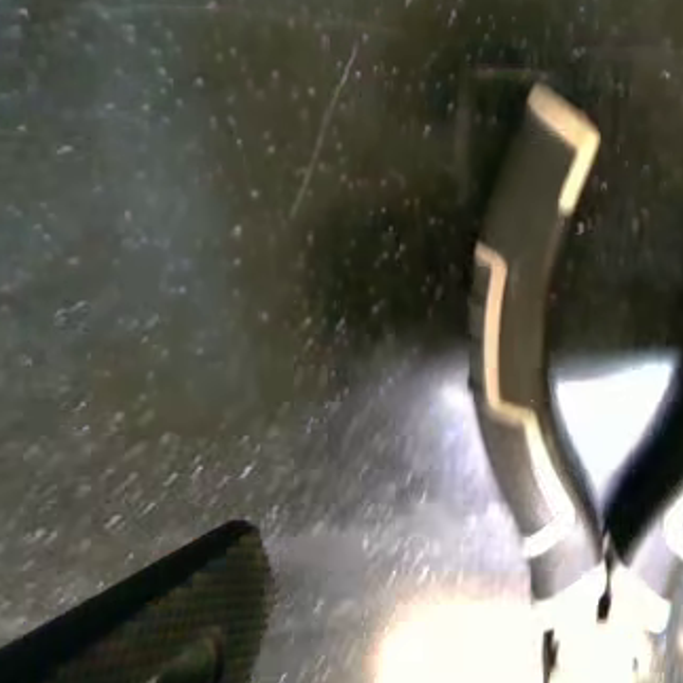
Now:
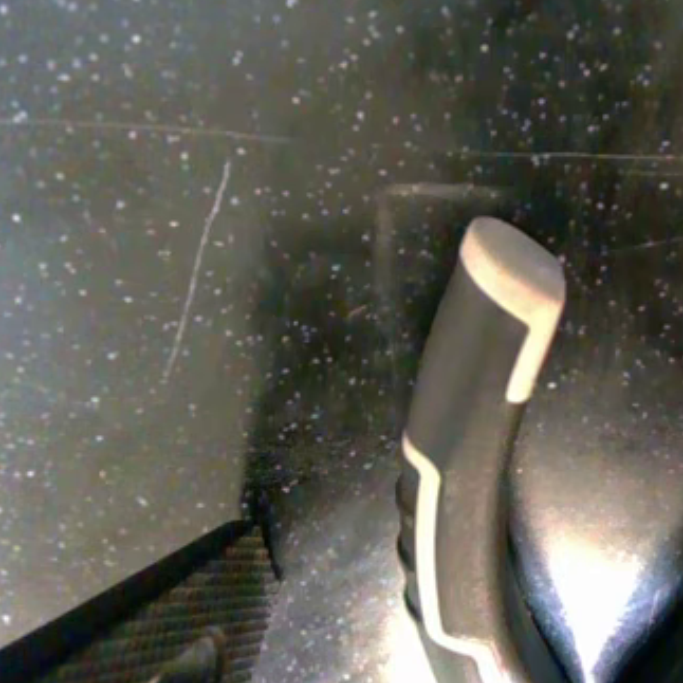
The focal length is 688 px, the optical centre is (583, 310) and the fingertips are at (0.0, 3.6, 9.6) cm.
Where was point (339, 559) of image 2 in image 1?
[411, 369]
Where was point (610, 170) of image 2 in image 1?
[627, 62]
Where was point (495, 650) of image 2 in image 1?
[540, 418]
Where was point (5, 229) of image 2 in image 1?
[189, 90]
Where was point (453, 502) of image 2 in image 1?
[517, 289]
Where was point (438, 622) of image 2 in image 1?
[497, 392]
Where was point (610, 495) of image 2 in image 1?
[622, 320]
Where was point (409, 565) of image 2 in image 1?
[476, 346]
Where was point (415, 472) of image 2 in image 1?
[486, 267]
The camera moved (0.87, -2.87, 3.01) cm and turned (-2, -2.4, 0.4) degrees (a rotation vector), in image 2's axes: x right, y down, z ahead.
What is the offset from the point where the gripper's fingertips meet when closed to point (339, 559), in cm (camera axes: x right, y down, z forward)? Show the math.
Same point in image 1: (411, 369)
Lens distortion: small
Corrected for the turn = (411, 369) rotated by (2, 2.4, -0.4) degrees = (442, 346)
Disparity in y = 346 - 559 = -213 px
Pixels from centre = 346 - 310 = 36 px
Depth = (focal length * move down - pixels from centre * move ahead) / disparity = (688 * (-2.87) - 36 * 3.01) / (-213) = (-1974.56 - 108.36) / (-213) = -2082.92 / (-213) = 9.8 cm
Right of the camera = (x - centre x) * depth / focal length = (339 - 583) * 9.8 / 688 = -3.5 cm
Down from the camera = (y - centre y) * depth / focal length = (559 - 310) * 9.8 / 688 = 3.5 cm
Offset = (right, down, depth) - fingertips = (-3.5, 3.5, 9.8) - (0.0, 3.6, 9.6) = (-3.5, -0.1, 0.2) cm
Would the fingertips close on that exact spot? maybe
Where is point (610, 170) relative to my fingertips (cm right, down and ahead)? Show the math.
Same point in image 1: (627, 62)
Lens distortion: small
Corrected for the turn = (627, 62) rotated by (2, 2.4, -0.4) degrees = (655, 33)
Disparity in y = 33 - 170 = -137 px
Pixels from centre = 33 - 310 = -277 px
Depth = (focal length * move down - pixels from centre * move ahead) / disparity = (688 * (-2.87) - (-277) * 3.01) / (-137) = (-1974.56 - (-833.77)) / (-137) = -1140.79 / (-137) = 8.3 cm
Right of the camera = (x - centre x) * depth / focal length = (610 - 583) * 8.3 / 688 = 0.3 cm
Down from the camera = (y - centre y) * depth / focal length = (170 - 310) * 8.3 / 688 = -1.7 cm
Offset = (right, down, depth) - fingertips = (0.3, -1.7, 8.3) - (0.0, 3.6, 9.6) = (0.3, -5.3, -1.3) cm
Would the fingertips close on that exact spot? no
